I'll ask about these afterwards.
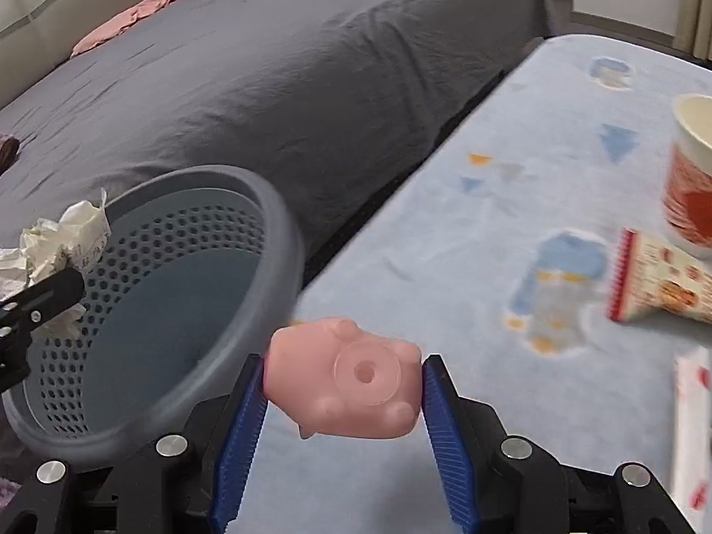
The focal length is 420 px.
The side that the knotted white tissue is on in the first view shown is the left.
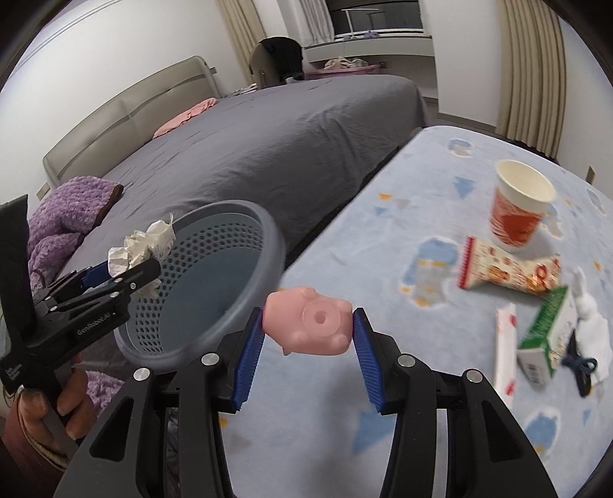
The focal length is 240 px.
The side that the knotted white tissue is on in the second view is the left.
